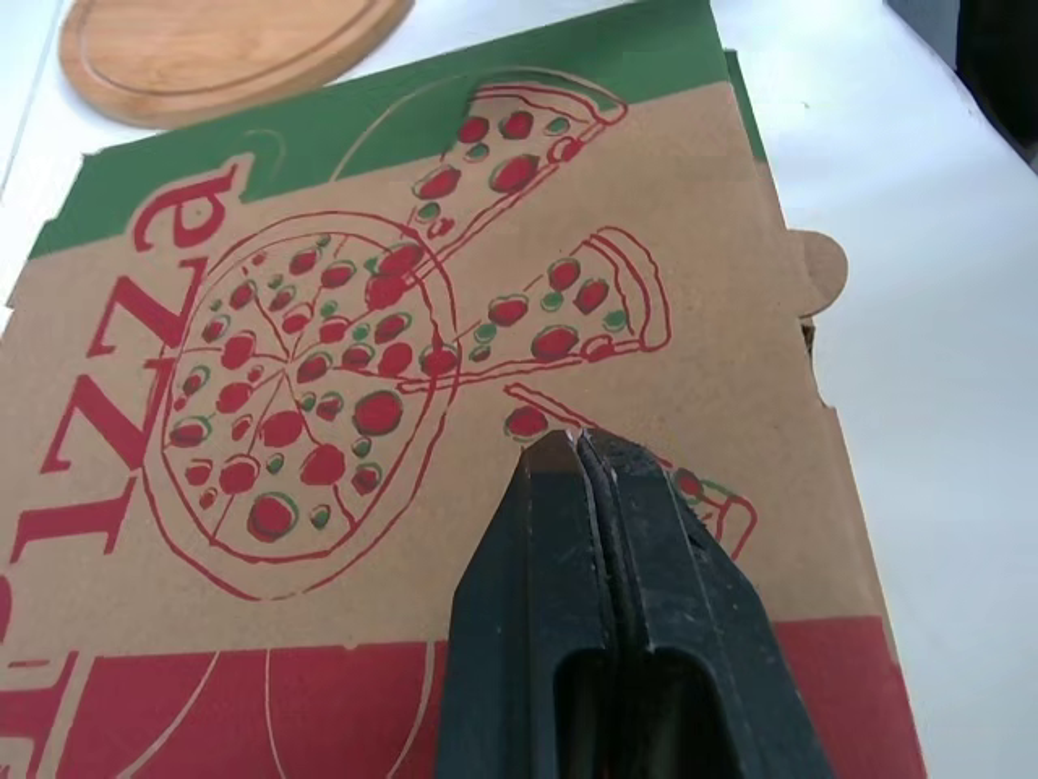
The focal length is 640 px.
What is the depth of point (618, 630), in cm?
6.1
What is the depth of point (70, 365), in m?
0.160
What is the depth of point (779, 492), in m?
0.092
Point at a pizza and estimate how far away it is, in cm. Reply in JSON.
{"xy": [289, 453], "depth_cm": 12.5}
